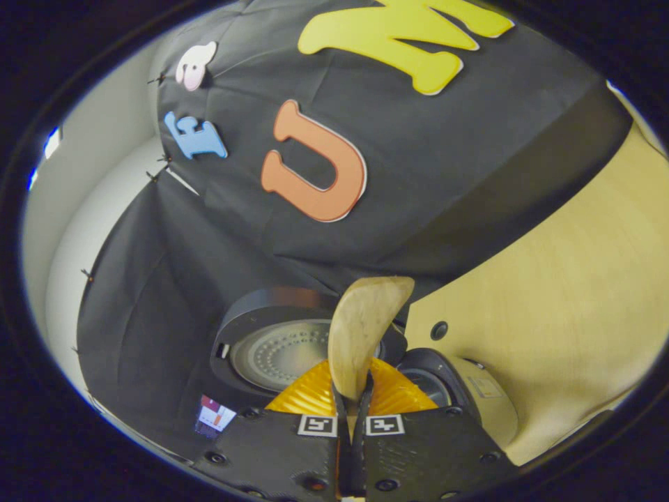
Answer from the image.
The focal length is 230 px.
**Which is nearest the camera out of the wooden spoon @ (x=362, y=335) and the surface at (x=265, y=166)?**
the wooden spoon @ (x=362, y=335)

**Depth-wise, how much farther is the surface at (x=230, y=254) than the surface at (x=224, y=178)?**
155 millimetres

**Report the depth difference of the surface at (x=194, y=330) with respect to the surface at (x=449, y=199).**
307 millimetres

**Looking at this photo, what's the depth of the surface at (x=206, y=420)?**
670 millimetres

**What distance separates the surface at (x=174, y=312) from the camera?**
731 millimetres

